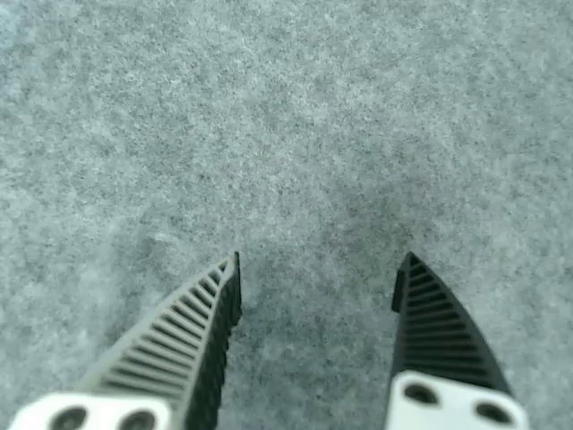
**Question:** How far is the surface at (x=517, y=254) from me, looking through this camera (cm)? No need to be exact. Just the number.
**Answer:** 16

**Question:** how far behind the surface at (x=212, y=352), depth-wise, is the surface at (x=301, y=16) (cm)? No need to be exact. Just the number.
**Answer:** 6

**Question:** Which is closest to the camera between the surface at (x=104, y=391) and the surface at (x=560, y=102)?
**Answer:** surface at (x=104, y=391)

